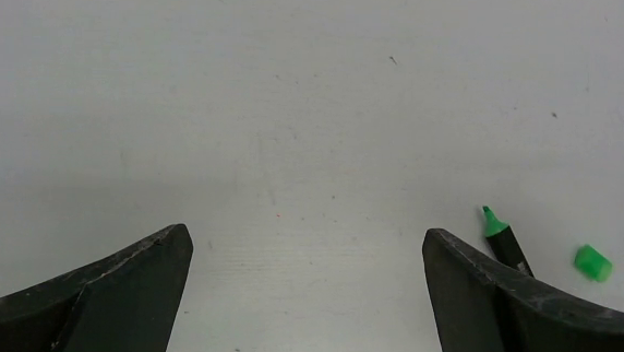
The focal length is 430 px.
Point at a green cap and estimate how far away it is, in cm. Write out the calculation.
Position in the image: (588, 261)
Opposite edges: (577, 251), (608, 277)
Apparent span = √((608 − 577)² + (277 − 251)²) = 40 px
Real span ≈ 3.8 cm
Distance = focal length × real span ÷ apparent span = 430 × 3.8 ÷ 40 = 40.9 cm
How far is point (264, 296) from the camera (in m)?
0.34
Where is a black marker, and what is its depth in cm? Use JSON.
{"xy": [499, 234], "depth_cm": 40.0}
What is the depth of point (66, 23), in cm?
34.7
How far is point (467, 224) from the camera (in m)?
0.41
